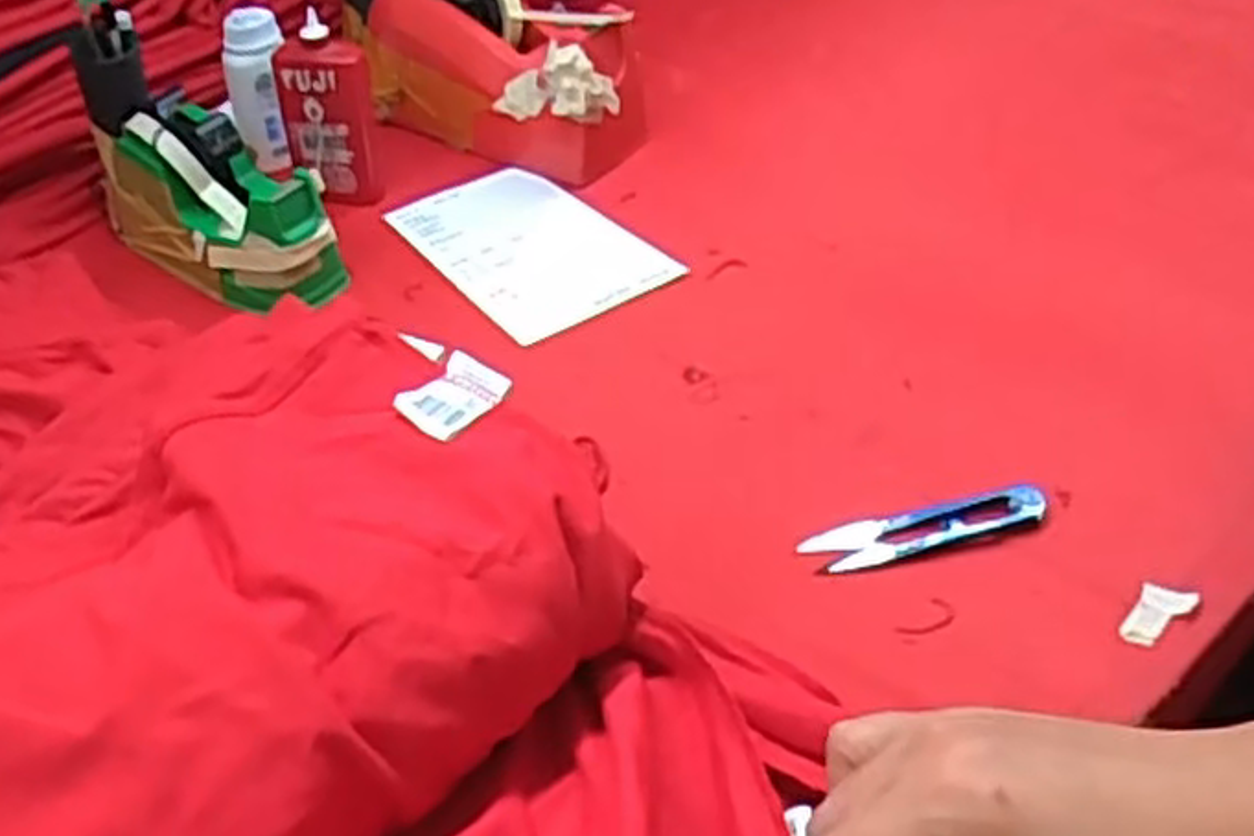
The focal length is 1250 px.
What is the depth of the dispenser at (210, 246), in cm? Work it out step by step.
Endpoints: (104, 188), (347, 268)
Real span ≈ 15.1 cm
Span in the image = √((347 - 104)² + (268 - 188)²) = 256 px
Depth = focal length × real span / span in the image = 1250 × 15.1 / 256 = 73.7 cm
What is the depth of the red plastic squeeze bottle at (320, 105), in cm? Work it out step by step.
Endpoints: (314, 8), (338, 201)
Real span ≈ 12.0 cm
Span in the image = √((338 - 314)² + (201 - 8)²) = 194 px
Depth = focal length × real span / span in the image = 1250 × 12.0 / 194 = 77.3 cm
